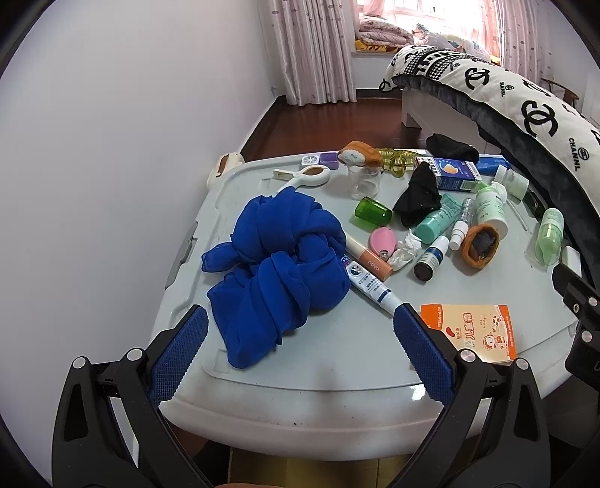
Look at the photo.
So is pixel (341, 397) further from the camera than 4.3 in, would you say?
Yes.
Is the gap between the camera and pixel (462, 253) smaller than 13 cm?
No.
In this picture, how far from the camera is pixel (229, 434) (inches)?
Its depth is about 5.9 in.
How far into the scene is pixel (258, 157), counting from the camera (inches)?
It's 48.7 in away.
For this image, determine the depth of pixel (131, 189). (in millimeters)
I'd estimate 443 mm.
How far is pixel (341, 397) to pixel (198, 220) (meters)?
About 0.311 m apart.
